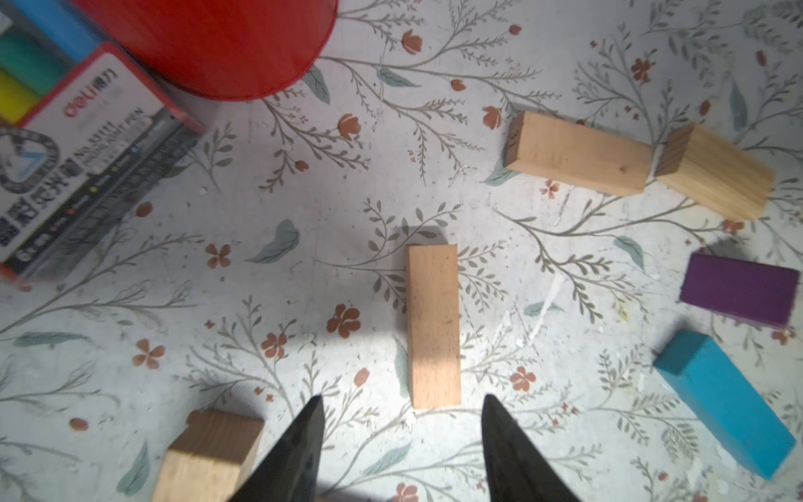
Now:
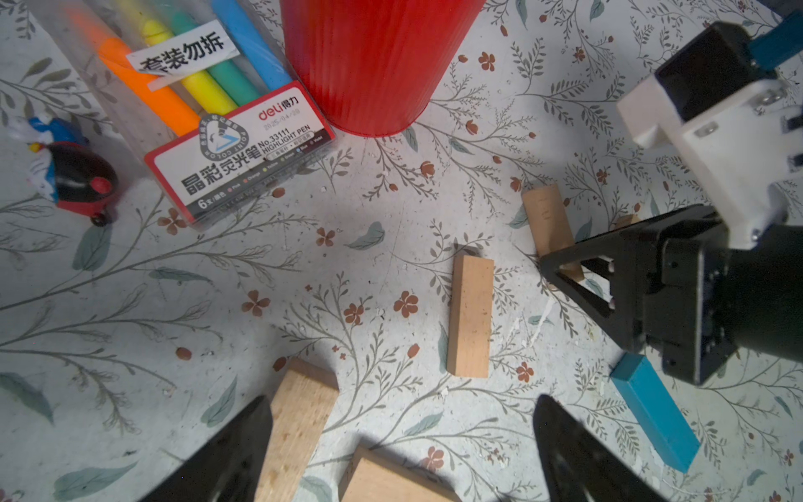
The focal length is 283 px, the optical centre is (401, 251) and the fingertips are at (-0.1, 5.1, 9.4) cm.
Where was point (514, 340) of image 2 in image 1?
[504, 341]
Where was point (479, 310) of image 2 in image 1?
[441, 318]
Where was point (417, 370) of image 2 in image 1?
[369, 399]
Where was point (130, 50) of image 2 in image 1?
out of view
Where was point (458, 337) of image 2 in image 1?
[413, 360]
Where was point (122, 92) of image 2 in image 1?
out of view
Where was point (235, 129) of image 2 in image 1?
[37, 141]
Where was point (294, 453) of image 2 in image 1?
out of view
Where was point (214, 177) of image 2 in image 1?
[27, 216]
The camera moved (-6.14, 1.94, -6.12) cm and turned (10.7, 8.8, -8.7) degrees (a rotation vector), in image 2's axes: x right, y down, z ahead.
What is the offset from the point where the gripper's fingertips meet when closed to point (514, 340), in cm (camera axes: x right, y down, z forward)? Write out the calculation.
Same point in image 1: (504, 341)
Lens distortion: small
Without the rotation = (504, 341) rotated by (-10.7, -8.8, 8.7) degrees = (444, 411)
Parallax in y = 411 - 340 = 71 px
Pixels from centre = 411 - 251 = 160 px
Depth = (focal length * move down - pixels from centre * move ahead) / parallax = (283 * 1.94 - 160 * (-6.12)) / 71 = (549.02 - (-979.2)) / 71 = 1528.22 / 71 = 21.5 cm
Right of the camera ≈ 8.5 cm
Down from the camera ≈ 6.4 cm
Offset = (right, down, depth) - fingertips = (8.5, 6.4, 21.5) - (-0.1, 5.1, 9.4) = (8.6, 1.3, 12.1) cm
Is that point where the fingertips would close? no
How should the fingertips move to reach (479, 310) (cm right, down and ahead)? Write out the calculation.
Same point in image 1: (441, 318)
Lens distortion: small
Without the rotation = (441, 318) rotated by (-10.7, -8.8, 8.7) degrees = (383, 379)
Parallax in x = 383 - 479 = -96 px
Pixels from centre = 383 - 401 = -18 px
Depth = (focal length * move right - pixels from centre * move ahead) / parallax = (283 * (-6.14) - (-18) * (-6.12)) / (-96) = (-1737.62 - 110.16) / (-96) = -1847.78 / (-96) = 19.2 cm
Right of the camera ≈ 5.3 cm
Down from the camera ≈ 3.8 cm
Offset = (right, down, depth) - fingertips = (5.3, 3.8, 19.2) - (-0.1, 5.1, 9.4) = (5.4, -1.3, 9.8) cm
Is that point where the fingertips would close? no
